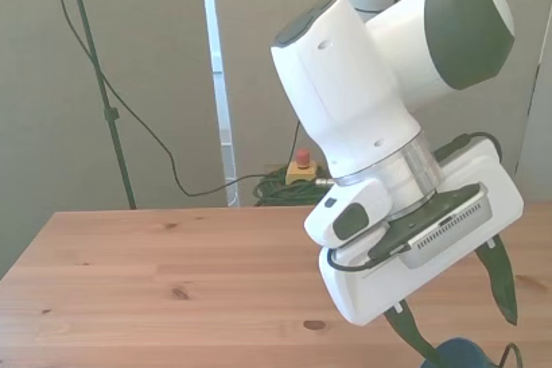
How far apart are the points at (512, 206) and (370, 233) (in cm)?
14.3
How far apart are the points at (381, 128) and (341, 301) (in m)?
0.150
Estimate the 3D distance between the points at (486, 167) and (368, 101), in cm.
13.7
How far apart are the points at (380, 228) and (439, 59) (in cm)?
14.9
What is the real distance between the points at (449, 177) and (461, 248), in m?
0.066
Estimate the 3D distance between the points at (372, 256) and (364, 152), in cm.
9.4
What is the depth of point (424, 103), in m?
0.488
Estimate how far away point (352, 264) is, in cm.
46.0
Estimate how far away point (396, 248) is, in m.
0.470
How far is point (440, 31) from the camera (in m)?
0.432
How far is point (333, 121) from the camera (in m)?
0.421
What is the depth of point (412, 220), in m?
0.453
